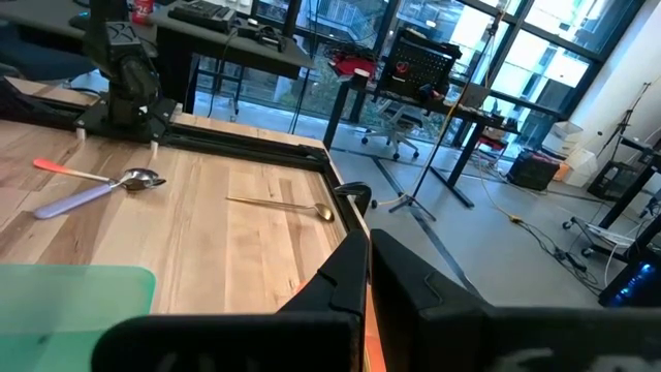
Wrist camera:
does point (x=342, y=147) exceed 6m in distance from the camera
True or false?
False.
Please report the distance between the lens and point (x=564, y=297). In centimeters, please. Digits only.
224.5
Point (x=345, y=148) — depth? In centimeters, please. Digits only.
344.1
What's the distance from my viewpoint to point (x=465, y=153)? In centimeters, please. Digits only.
334.1
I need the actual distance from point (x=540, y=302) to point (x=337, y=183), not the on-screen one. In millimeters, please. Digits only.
2073
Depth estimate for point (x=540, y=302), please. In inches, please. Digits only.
82.8
